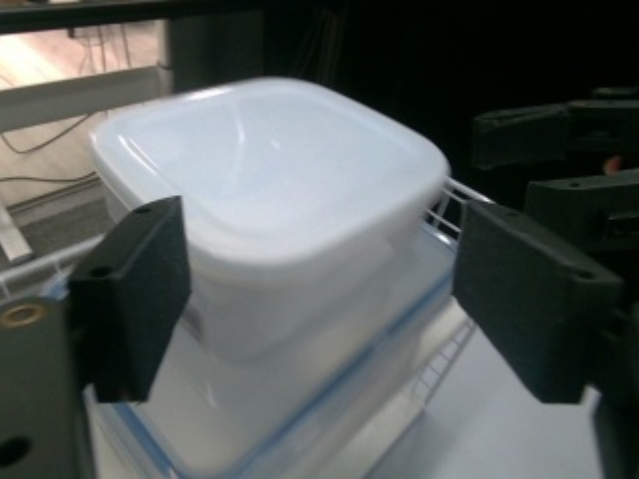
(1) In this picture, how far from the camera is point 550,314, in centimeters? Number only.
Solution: 8
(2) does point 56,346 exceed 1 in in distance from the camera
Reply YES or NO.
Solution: YES
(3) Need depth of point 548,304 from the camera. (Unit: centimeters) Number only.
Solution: 8
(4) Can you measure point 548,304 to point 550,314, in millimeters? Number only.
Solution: 2
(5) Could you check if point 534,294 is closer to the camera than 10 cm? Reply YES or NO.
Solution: YES
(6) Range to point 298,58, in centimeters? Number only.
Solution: 148
